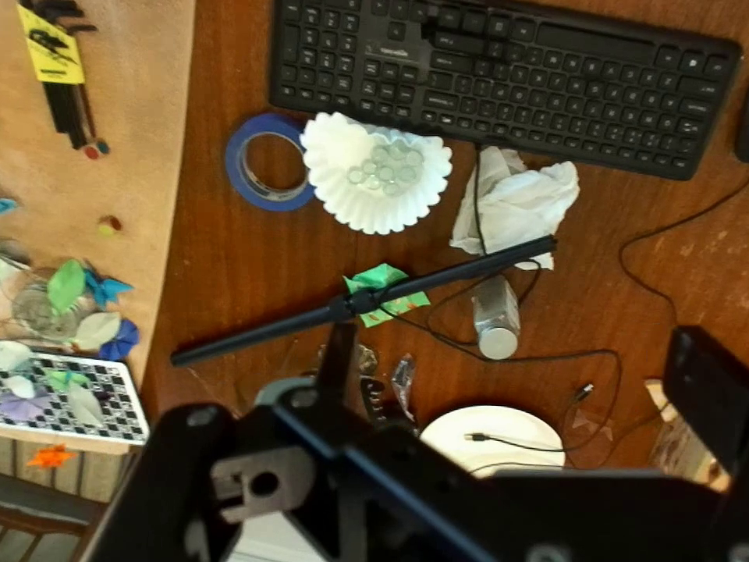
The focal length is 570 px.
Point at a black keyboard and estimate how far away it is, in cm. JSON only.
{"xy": [590, 88], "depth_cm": 56.2}
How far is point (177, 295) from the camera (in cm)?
76.5
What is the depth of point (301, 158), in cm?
64.1
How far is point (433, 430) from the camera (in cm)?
83.1
